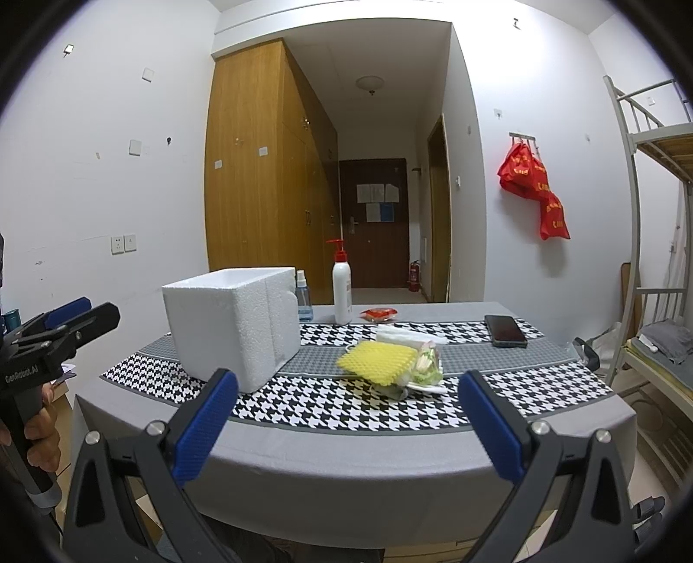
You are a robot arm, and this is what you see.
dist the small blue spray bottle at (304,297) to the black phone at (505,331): 48 cm
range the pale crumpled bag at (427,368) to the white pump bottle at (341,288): 31 cm
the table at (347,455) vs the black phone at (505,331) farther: the black phone
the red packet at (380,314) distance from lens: 63 cm
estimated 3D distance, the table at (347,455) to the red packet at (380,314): 41 cm
